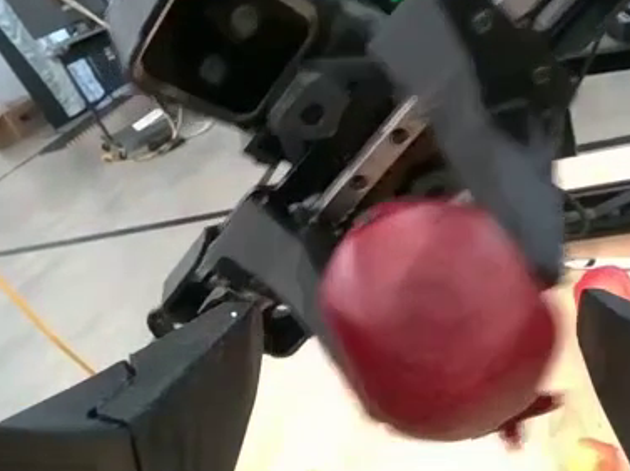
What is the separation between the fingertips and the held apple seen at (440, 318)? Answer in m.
roughly 0.02 m
